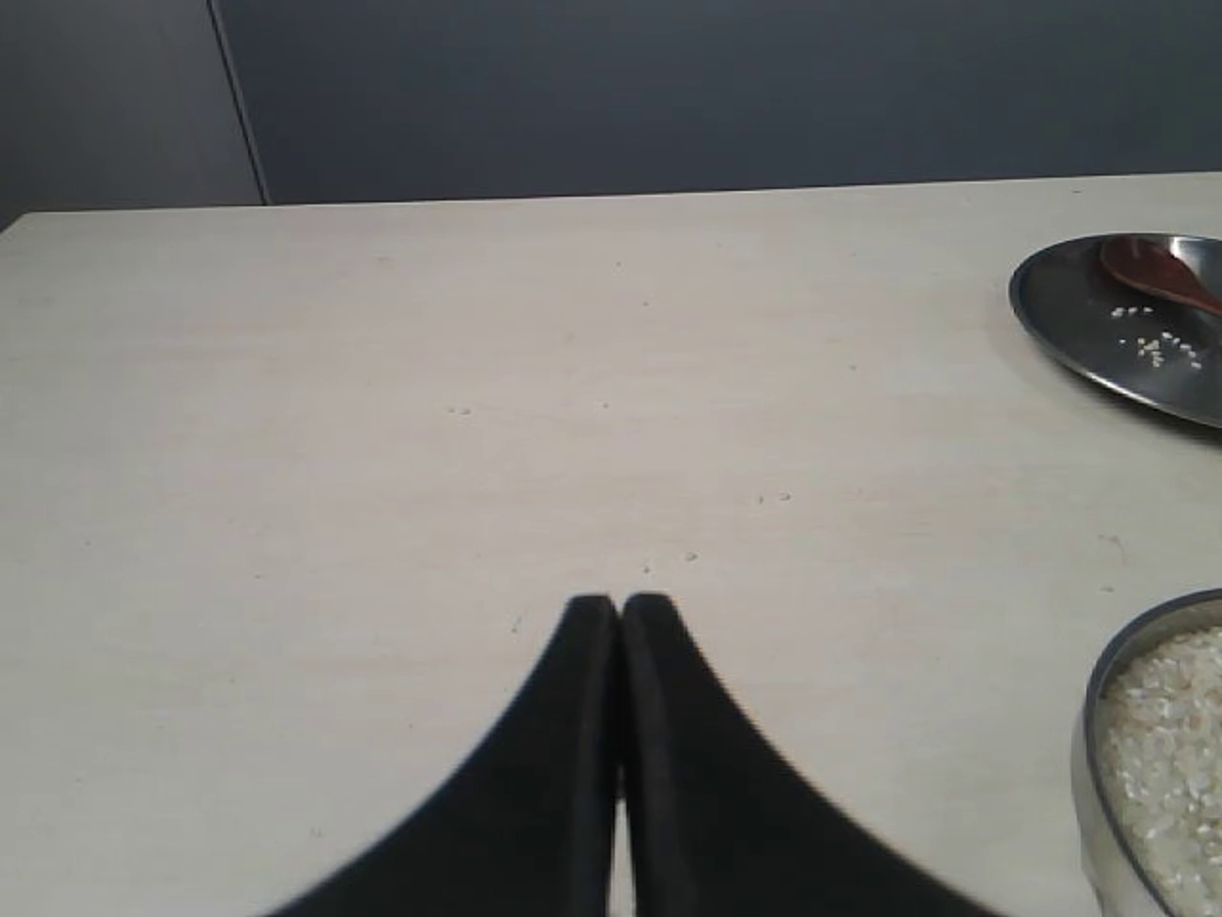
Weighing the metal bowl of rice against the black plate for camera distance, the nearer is the metal bowl of rice.
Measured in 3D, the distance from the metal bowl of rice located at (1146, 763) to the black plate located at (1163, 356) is 30.6 cm.
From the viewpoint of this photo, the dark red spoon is 53.2 cm away.
